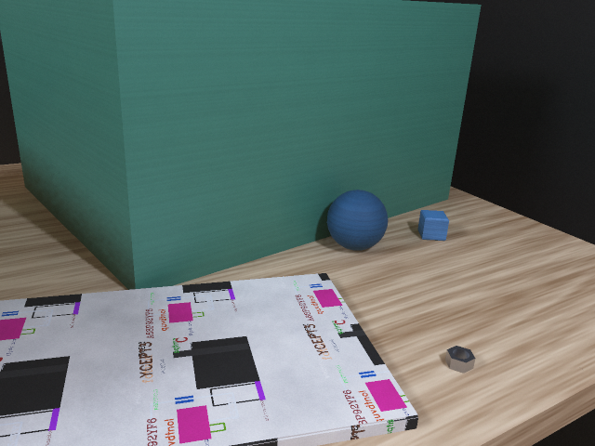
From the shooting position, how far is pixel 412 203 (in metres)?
0.607

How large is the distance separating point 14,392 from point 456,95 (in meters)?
0.502

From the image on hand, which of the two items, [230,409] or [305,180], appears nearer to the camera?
[230,409]

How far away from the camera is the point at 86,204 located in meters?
0.456

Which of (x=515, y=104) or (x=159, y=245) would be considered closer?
(x=159, y=245)

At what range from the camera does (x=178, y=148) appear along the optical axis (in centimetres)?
39.3

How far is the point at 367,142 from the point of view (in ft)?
1.719

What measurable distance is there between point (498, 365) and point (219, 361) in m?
0.183

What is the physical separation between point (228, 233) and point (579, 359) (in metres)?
0.277

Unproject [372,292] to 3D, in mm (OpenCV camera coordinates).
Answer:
(61, 56, 437)

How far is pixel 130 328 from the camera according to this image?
35.8 cm

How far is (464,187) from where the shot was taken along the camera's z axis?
87.1 cm

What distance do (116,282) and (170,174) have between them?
0.344ft

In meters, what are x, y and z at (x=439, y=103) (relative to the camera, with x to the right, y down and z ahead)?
(0.153, -0.129, 0.578)

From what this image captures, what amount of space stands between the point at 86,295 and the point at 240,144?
16.3 centimetres

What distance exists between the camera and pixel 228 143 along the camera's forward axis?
419mm

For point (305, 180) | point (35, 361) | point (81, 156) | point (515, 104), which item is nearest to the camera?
point (35, 361)

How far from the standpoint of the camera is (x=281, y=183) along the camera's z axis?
0.469m

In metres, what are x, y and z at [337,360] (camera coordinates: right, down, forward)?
(0.025, 0.087, 0.337)

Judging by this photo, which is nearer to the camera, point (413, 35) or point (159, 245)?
point (159, 245)

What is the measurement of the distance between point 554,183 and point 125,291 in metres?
0.594

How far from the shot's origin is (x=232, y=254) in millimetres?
460

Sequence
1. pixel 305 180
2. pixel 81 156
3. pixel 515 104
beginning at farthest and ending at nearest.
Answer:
pixel 515 104
pixel 305 180
pixel 81 156
